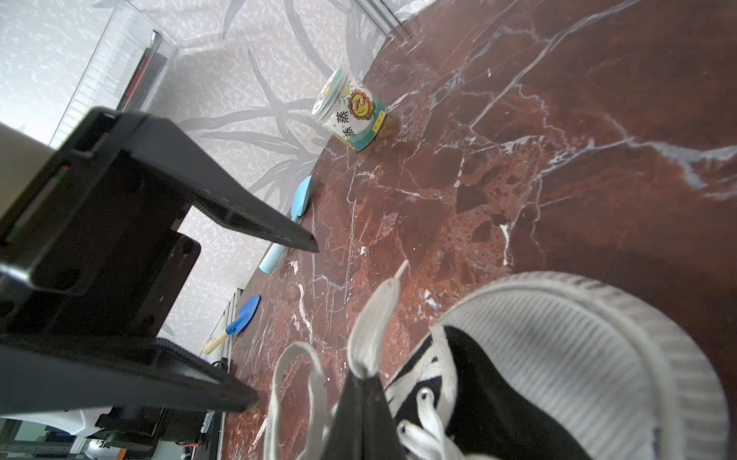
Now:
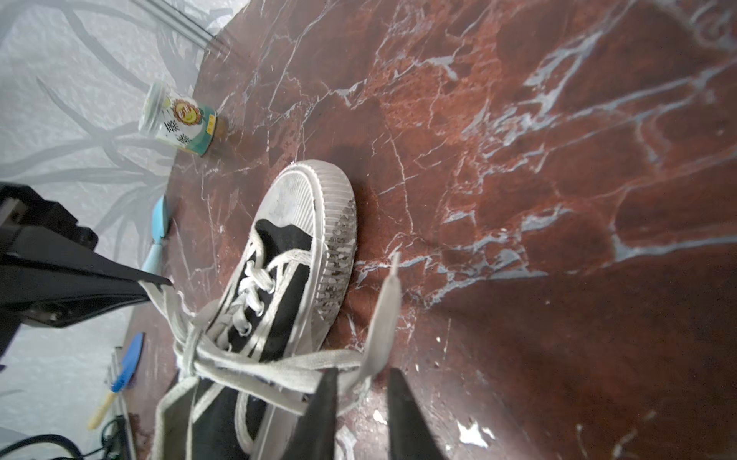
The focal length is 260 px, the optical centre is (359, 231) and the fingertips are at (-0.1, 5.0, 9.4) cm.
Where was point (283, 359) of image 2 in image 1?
out of view
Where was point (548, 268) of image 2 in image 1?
out of view
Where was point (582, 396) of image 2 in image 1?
out of view
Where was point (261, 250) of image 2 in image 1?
[453, 389]
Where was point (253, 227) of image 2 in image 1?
[439, 324]
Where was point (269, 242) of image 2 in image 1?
[472, 387]
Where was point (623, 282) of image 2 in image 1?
out of view
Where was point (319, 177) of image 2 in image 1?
[672, 367]
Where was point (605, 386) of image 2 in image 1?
out of view
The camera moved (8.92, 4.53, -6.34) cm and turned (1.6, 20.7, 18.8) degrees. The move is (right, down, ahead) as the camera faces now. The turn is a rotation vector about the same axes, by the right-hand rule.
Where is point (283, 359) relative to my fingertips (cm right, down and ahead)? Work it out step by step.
Same point in image 1: out of view, so can't triangulate
Depth by eye ≈ 14.1 cm
Right of the camera ≈ -4.1 cm
Down from the camera ≈ 6.5 cm
Offset = (right, down, depth) − fingertips = (-4.1, 6.5, 14.1) − (-0.1, 5.0, 9.4) = (-4.0, 1.5, 4.7) cm
Would closing now pinch that exact spot? no
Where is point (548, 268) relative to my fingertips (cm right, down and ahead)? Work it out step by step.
Same point in image 1: out of view, so can't triangulate
Depth by eye ≈ 10.7 cm
Right of the camera = (x − centre x) × depth ÷ focal length = (548 − 359) × 10.7 ÷ 260 = 7.8 cm
Down from the camera = (y − centre y) × depth ÷ focal length = (268 − 231) × 10.7 ÷ 260 = 1.5 cm
Offset = (right, down, depth) − fingertips = (7.8, 1.5, 10.7) − (-0.1, 5.0, 9.4) = (7.9, -3.5, 1.3) cm
Would closing now pinch that exact spot? no
